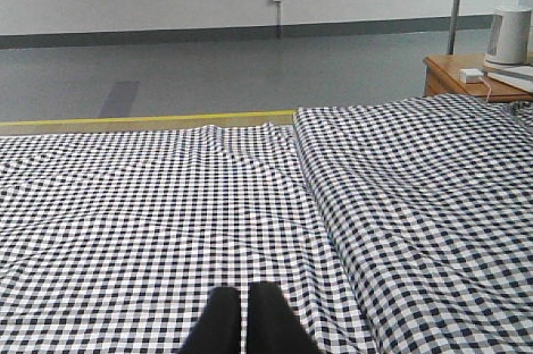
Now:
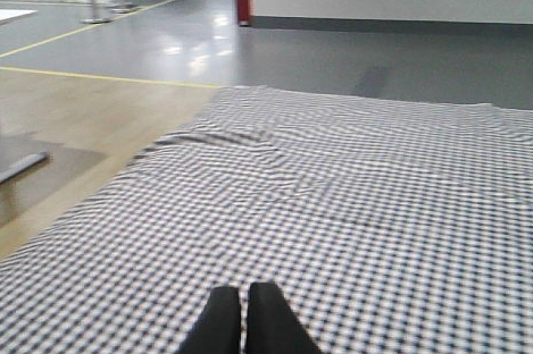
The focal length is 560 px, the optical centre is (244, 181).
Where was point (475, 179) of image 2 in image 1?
[196, 223]
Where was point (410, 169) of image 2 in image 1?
[126, 224]
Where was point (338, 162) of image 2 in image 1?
[39, 231]
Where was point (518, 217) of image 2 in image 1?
[238, 265]
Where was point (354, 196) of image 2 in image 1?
[52, 279]
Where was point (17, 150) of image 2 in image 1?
out of view
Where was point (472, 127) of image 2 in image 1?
[195, 156]
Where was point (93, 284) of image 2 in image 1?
out of view
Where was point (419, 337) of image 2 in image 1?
out of view
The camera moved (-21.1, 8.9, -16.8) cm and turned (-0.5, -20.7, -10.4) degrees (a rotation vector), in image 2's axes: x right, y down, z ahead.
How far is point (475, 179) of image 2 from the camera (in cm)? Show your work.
Match in image 1: (196, 223)
Lens distortion: small
Corrected for the turn = (196, 223) rotated by (0.5, 20.7, 10.4) degrees = (395, 229)
Shift in x = 395 - 475 = -80 px
Pixels from centre = 395 - 244 = 151 px
Depth = (focal length * move right - pixels from centre * move ahead) / shift = (560 * (-21.1) - 151 * (-16.8)) / (-80) = (-11816 - (-2536.8)) / (-80) = -9279.2 / (-80) = 116.0 cm
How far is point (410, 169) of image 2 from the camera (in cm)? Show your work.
Match in image 1: (126, 224)
Lens distortion: small
Corrected for the turn = (126, 224) rotated by (0.5, 20.7, 10.4) degrees = (324, 215)
Shift in x = 324 - 410 = -86 px
Pixels from centre = 324 - 244 = 80 px
Depth = (focal length * move right - pixels from centre * move ahead) / shift = (560 * (-21.1) - 80 * (-16.8)) / (-86) = (-11816 - (-1344)) / (-86) = -10472 / (-86) = 121.8 cm
